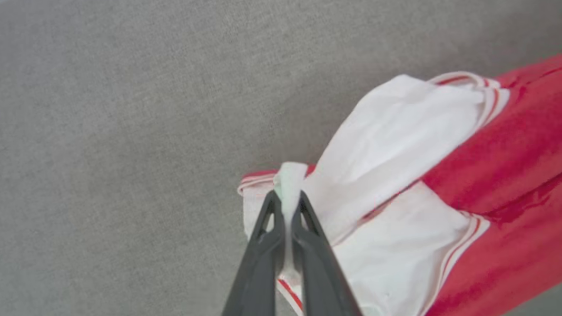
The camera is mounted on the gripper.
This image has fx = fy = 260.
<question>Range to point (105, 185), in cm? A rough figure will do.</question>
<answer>Around 21 cm</answer>
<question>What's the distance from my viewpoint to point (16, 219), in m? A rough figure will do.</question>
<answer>Around 0.22 m</answer>
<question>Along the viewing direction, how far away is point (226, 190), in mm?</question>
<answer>Around 204 mm</answer>
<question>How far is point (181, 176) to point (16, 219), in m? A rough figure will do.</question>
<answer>Around 0.16 m</answer>
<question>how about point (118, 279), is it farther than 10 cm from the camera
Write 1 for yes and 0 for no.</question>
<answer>1</answer>
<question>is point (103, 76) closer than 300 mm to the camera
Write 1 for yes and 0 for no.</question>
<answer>1</answer>
